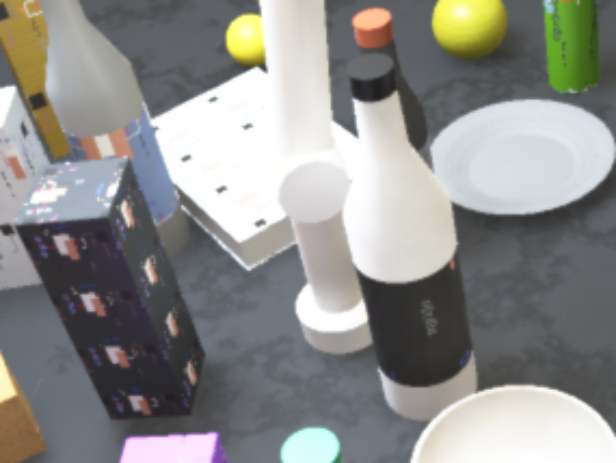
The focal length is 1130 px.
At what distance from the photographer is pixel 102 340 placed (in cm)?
89.3

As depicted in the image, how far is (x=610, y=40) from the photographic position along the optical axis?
1.248 m

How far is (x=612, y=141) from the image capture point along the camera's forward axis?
1.078 meters

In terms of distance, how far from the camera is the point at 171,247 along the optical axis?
1.104m

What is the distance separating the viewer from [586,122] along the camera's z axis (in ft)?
3.655

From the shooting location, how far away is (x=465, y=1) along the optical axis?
122.5 centimetres

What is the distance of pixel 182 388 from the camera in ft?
3.043

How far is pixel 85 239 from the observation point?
825mm
